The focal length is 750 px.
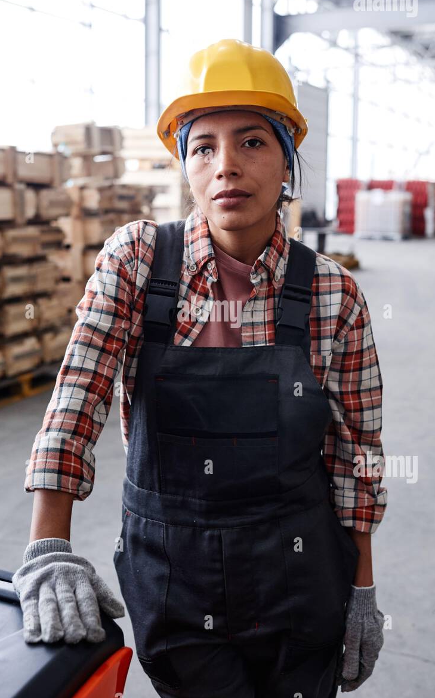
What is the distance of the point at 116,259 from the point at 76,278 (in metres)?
5.23

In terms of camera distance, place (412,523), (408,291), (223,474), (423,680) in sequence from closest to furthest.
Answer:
1. (223,474)
2. (423,680)
3. (412,523)
4. (408,291)

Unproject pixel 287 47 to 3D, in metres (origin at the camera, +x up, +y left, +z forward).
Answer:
(7.27, -1.70, 18.12)

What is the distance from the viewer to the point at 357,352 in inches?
61.2

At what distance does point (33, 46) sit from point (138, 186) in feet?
9.45

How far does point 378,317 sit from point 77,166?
404cm

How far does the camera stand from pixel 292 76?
15.1 metres

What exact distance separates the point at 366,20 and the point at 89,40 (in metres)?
5.77

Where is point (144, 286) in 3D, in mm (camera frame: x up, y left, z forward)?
(120, 140, 1443)

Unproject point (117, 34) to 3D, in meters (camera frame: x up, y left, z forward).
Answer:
(4.27, 1.36, 10.18)

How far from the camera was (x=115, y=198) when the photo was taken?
22.4 ft

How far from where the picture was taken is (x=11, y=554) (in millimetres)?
3273

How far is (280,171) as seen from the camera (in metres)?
1.48

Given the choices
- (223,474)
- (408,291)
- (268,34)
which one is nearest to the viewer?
(223,474)

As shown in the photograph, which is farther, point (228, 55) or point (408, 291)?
point (408, 291)

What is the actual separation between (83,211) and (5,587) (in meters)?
5.78

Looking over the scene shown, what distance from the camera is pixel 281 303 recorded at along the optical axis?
1.42m

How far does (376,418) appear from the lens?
5.30 ft

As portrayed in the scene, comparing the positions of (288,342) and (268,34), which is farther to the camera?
(268,34)

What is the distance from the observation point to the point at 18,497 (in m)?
3.85

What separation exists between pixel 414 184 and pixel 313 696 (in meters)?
20.4

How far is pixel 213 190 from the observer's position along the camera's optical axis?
1.41 meters

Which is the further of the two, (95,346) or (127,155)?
(127,155)
